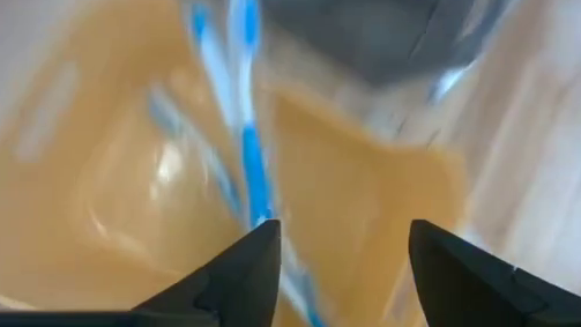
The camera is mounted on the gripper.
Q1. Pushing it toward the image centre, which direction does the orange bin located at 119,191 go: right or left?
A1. right

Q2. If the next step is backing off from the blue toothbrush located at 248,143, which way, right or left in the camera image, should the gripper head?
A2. right

